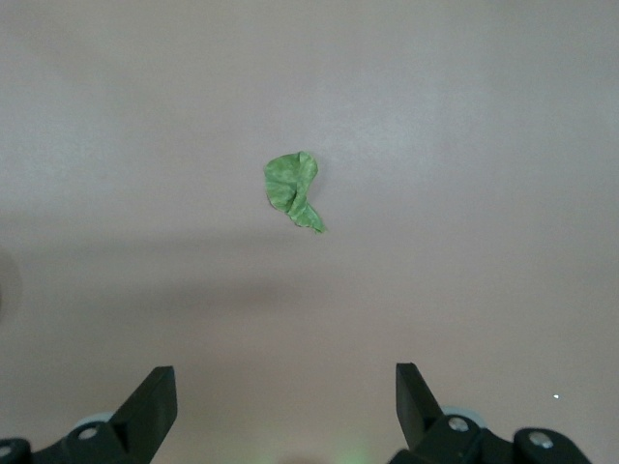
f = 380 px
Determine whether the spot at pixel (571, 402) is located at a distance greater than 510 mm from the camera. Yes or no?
yes
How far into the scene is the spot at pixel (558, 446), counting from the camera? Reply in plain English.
The z-distance from the camera to the spot at pixel (558, 446) is 92 mm.
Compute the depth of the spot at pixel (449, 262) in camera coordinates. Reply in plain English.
Seen from the camera, the spot at pixel (449, 262) lies at a depth of 641 mm.
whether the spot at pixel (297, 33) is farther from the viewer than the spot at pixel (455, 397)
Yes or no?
no
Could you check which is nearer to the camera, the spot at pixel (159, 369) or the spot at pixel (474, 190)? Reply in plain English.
Comparing the spot at pixel (159, 369) with the spot at pixel (474, 190), the nearer to the camera is the spot at pixel (159, 369).
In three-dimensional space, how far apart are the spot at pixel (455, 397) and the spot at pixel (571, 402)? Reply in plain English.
The spot at pixel (571, 402) lies at a distance from the spot at pixel (455, 397) of about 213 mm.
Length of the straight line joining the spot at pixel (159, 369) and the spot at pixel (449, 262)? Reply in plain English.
The actual distance between the spot at pixel (159, 369) and the spot at pixel (449, 262) is close to 570 mm.
